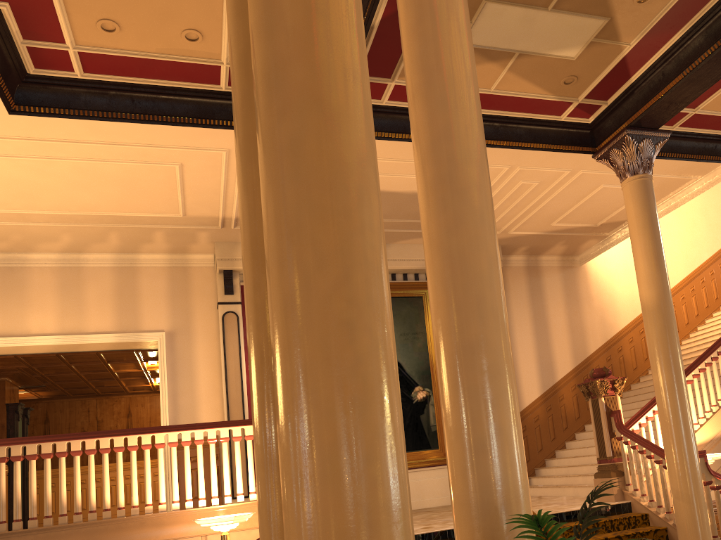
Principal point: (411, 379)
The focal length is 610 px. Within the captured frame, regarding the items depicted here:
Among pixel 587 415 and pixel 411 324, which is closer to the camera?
pixel 411 324

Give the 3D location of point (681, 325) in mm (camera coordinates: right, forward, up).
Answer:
(6087, 13674, 1202)

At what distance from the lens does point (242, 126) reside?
256 cm

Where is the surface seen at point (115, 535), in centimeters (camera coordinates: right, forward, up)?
(-289, 609, -156)

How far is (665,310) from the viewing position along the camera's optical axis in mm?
7047

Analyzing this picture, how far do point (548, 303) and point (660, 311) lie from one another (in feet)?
18.7

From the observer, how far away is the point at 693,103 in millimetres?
7378

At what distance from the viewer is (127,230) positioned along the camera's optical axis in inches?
368

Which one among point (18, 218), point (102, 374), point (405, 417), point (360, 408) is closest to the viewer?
point (360, 408)

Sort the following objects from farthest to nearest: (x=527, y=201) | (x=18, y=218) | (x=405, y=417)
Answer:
1. (x=405, y=417)
2. (x=527, y=201)
3. (x=18, y=218)

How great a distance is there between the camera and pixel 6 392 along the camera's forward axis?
11441mm

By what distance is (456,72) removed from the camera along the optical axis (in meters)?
2.84

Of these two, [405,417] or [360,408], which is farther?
[405,417]

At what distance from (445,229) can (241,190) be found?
890 millimetres

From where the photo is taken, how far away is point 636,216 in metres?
7.27

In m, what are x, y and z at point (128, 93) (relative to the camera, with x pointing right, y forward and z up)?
(-2.75, 5.92, 2.77)

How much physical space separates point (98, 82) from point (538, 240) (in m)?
8.16

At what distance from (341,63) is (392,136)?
5.42m

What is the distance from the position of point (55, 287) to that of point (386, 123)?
20.9 feet

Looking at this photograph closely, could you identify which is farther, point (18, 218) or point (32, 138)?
point (18, 218)

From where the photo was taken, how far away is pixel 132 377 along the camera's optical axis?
12.9 meters

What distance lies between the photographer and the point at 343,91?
1719 mm

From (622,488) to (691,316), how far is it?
7463mm
